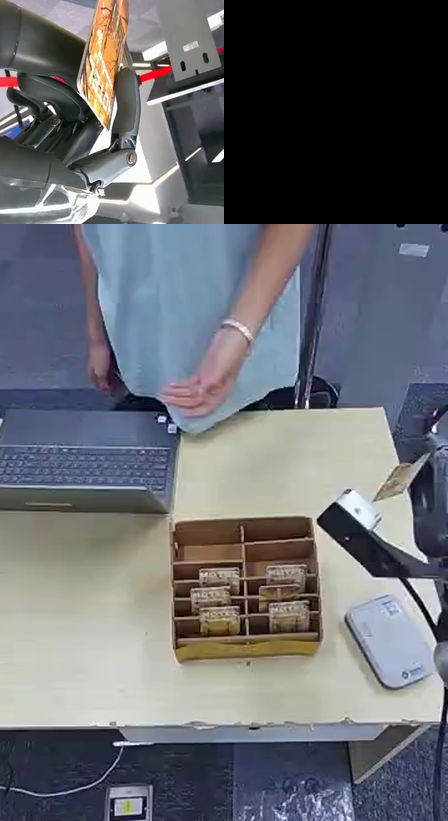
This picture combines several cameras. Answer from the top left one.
measured depth of pixel 174,59: 0.99 m
measured depth of pixel 215,202: 3.68 m
measured depth of pixel 123,219: 3.66 m
measured depth of pixel 141,188: 3.31 m
measured depth of pixel 220,21: 2.97 m
